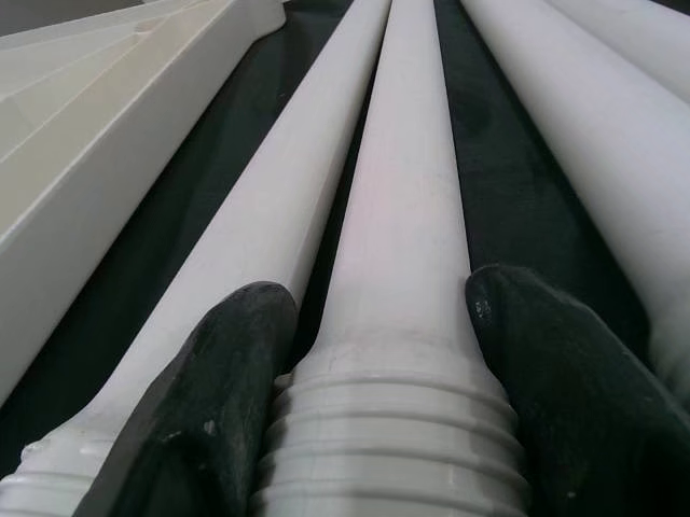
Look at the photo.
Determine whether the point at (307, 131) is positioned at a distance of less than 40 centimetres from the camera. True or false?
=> true
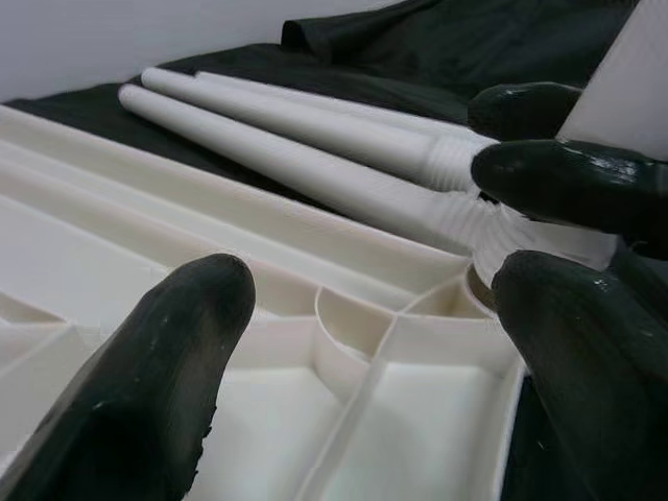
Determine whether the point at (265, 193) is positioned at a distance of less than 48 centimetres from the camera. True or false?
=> true
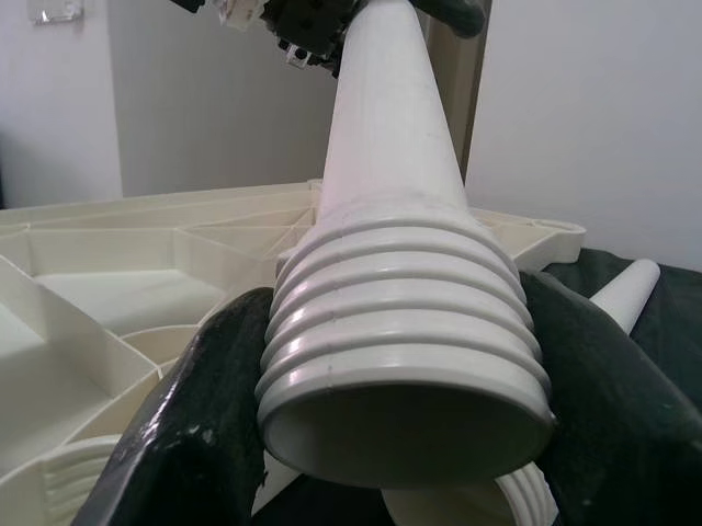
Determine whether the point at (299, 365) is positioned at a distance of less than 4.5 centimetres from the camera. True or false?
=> false
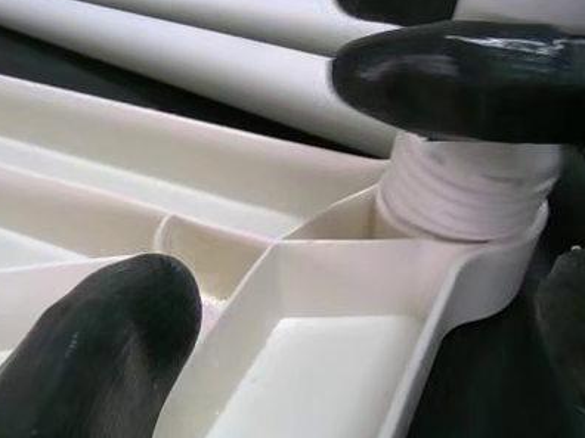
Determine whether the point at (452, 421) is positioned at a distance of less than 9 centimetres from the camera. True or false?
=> false
